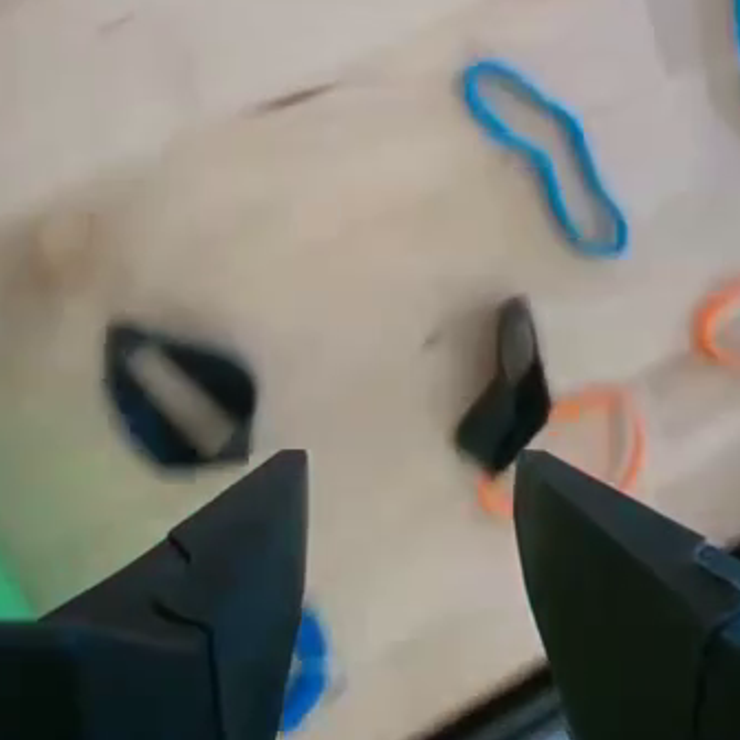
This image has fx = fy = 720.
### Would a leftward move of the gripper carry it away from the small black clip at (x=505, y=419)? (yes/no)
Yes.

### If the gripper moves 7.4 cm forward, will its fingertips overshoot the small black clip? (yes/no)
No.

